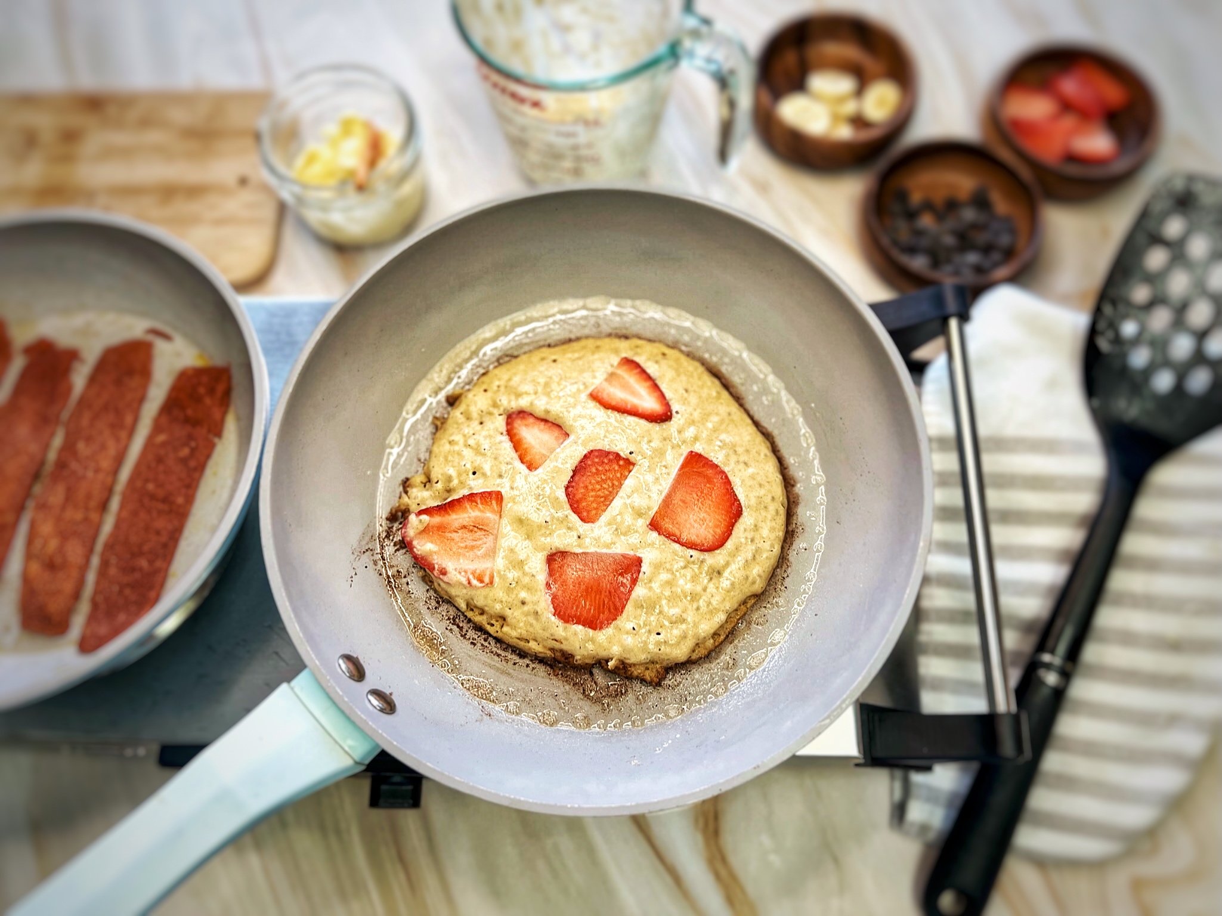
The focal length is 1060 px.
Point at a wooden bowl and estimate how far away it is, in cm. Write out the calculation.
Position in the image: (1120, 123)
Edge pixels: (990, 90), (1153, 150)
Size in pixels = sqrt((1153 - 990)^2 + (150 - 90)^2) = 174 px
Physical size: about 7.9 cm
Depth = focal length * physical size / size in pixels = 1060 * 7.9 / 174 = 48.1 cm
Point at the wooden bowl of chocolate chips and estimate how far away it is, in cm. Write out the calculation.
Position in the image: (951, 216)
Edge pixels: (862, 216), (1042, 215)
Size in pixels = sqrt((1042 - 862)^2 + (216 - 215)^2) = 180 px
Physical size: about 8.0 cm
Depth = focal length * physical size / size in pixels = 1060 * 8.0 / 180 = 47.1 cm
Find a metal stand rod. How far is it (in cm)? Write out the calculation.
Position in the image: (979, 524)
Edge pixels: (953, 315), (1001, 711)
Size in pixels = sqrt((1001 - 953)^2 + (711 - 315)^2) = 399 px
Physical size: about 12.8 cm
Depth = focal length * physical size / size in pixels = 1060 * 12.8 / 399 = 34.0 cm
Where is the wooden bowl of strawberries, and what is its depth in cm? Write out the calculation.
Position in the image: (1073, 118)
Edge pixels: (989, 95), (1157, 142)
Size in pixels = sqrt((1157 - 989)^2 + (142 - 95)^2) = 174 px
Physical size: about 8.0 cm
Depth = focal length * physical size / size in pixels = 1060 * 8.0 / 174 = 48.7 cm
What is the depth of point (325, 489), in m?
0.345
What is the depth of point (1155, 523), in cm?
43.1
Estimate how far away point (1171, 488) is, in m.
0.434
